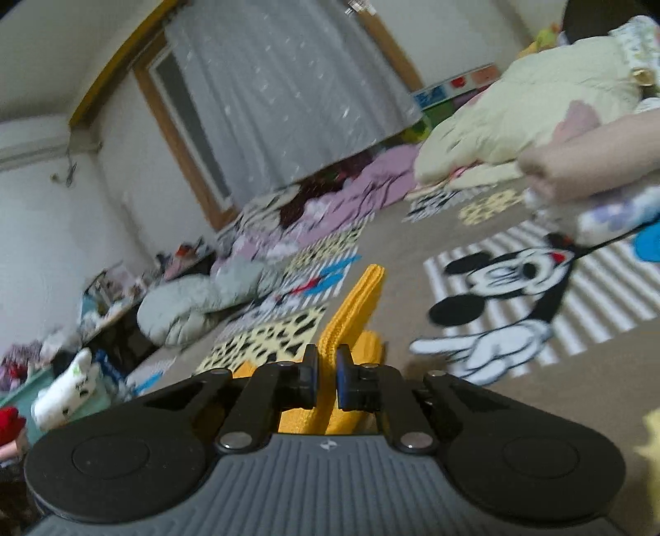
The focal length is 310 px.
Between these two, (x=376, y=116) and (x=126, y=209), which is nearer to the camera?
(x=376, y=116)

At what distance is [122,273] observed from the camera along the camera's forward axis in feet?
6.117

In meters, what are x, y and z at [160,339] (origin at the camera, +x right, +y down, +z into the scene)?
(-0.499, 0.185, 0.816)

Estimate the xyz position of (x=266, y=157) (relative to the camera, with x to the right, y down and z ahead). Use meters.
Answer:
(-0.328, -0.663, 1.573)

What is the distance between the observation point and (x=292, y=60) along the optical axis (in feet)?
4.401

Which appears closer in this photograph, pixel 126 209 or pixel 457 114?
pixel 457 114

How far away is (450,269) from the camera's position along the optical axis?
38.9cm

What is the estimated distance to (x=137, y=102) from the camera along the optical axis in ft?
5.507

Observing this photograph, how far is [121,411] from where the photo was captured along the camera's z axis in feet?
0.184

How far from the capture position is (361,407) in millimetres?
91

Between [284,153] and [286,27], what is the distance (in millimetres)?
765

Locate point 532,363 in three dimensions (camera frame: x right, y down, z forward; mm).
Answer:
(150, 62, 181)

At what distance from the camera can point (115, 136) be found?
5.979 feet

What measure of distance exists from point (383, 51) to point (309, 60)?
15.47 inches

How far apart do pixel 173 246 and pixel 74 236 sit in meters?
0.795

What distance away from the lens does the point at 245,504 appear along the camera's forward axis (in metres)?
0.040

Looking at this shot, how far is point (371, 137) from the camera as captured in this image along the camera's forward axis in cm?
142.3

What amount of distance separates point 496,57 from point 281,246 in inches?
59.51

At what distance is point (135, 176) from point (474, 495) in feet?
8.320

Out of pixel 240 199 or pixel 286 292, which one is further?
pixel 240 199

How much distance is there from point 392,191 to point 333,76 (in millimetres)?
757

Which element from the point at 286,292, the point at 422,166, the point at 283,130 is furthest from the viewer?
the point at 283,130

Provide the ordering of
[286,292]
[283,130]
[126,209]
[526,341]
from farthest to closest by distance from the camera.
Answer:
[126,209] > [283,130] > [286,292] > [526,341]
